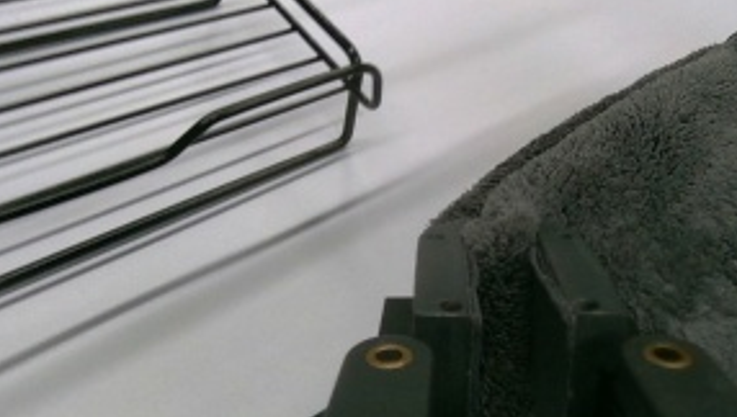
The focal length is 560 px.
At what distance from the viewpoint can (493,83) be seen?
0.274 m

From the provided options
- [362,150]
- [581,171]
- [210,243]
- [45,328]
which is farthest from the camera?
[362,150]

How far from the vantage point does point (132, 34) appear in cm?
26.4

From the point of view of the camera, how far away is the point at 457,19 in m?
0.305

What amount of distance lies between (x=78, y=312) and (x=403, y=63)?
17.5 cm

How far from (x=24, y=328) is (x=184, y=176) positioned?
71 mm

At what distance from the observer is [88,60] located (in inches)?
9.89

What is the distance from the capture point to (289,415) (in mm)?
166

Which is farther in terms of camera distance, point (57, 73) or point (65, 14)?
point (65, 14)

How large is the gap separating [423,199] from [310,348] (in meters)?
0.077

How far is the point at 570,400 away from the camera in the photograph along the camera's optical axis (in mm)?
68

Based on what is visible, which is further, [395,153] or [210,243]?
[395,153]

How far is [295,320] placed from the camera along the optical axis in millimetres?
186

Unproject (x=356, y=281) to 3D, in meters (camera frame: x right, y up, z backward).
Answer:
(-0.003, -0.026, -0.197)

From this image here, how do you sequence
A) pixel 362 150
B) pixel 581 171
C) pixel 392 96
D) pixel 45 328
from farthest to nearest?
pixel 392 96 > pixel 362 150 > pixel 45 328 > pixel 581 171

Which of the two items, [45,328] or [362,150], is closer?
[45,328]

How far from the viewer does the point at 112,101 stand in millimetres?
238

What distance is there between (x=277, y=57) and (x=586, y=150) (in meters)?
0.185

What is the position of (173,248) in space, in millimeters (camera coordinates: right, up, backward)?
(-65, -14, -198)

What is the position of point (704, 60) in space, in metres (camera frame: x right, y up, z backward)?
(0.093, 0.041, -0.146)

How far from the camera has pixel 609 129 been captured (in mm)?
118

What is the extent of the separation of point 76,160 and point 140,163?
2.3cm

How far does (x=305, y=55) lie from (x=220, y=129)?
6.3 centimetres
